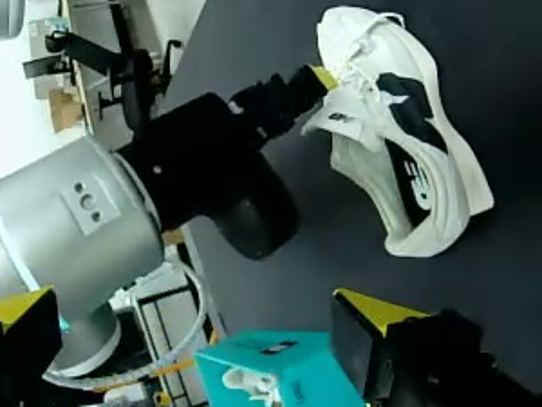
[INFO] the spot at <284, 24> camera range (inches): 21
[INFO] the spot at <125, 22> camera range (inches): 146
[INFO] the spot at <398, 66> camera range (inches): 14
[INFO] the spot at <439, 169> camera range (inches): 13
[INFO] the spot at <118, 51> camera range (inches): 144
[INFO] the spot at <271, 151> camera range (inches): 26
